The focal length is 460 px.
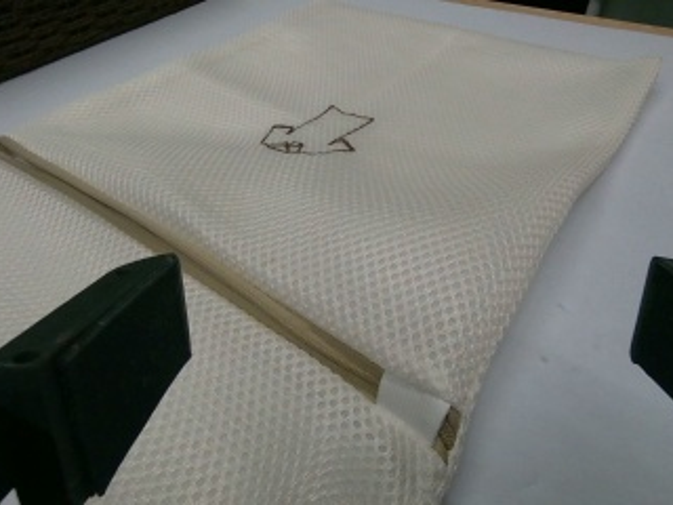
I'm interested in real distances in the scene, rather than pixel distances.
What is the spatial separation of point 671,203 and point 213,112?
26.6 cm

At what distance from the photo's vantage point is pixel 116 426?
0.237 feet

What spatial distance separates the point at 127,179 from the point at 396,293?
146 millimetres

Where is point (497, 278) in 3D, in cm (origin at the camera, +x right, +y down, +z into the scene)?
(5.8, 0.9, 16.0)

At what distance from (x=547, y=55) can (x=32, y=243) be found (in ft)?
1.143

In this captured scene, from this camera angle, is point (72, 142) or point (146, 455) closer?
point (146, 455)

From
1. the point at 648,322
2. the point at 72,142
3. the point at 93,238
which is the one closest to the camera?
the point at 648,322

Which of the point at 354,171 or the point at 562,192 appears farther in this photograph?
the point at 354,171

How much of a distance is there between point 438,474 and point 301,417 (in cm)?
4.5

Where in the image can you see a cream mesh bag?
(343, 211)

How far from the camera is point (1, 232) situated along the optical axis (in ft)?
0.748

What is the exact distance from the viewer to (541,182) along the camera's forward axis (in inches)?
8.24

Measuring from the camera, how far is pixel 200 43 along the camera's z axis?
39.3cm

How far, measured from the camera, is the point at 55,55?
0.380 m

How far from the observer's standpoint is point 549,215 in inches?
7.32

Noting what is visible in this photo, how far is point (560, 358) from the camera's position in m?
0.163

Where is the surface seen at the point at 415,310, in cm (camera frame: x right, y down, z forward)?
(2.7, 1.9, 15.2)

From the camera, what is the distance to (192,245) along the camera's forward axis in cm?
19.6
